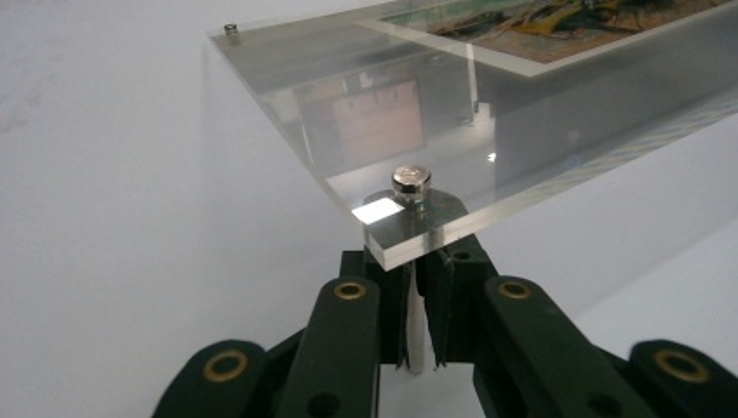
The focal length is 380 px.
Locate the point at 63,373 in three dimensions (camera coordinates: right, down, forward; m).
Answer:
(-0.094, 0.050, 0.115)

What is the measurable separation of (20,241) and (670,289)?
0.246 metres

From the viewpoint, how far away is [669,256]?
0.143 m

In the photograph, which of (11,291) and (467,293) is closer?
(467,293)

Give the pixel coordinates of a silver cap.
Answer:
(411, 182)

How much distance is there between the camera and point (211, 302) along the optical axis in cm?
13.1

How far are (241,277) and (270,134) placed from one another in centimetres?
8.1

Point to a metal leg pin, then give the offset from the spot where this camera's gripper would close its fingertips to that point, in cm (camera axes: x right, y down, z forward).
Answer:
[416, 335], offset (0.2, 2.4, -2.1)

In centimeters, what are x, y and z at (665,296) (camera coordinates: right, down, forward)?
(10.5, 3.1, 13.2)

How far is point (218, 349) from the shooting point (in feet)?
0.199

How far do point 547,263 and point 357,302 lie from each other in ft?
0.326

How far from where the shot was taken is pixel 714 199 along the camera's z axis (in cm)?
16.2

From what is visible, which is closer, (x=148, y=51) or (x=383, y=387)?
(x=383, y=387)

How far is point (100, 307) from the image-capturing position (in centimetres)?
12.9

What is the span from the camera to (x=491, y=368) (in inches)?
2.81

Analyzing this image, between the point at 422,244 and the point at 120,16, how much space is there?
31.8 cm

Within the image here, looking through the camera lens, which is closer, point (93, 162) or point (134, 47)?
point (93, 162)

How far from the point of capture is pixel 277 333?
0.403 ft

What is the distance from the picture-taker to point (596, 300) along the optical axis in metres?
0.131
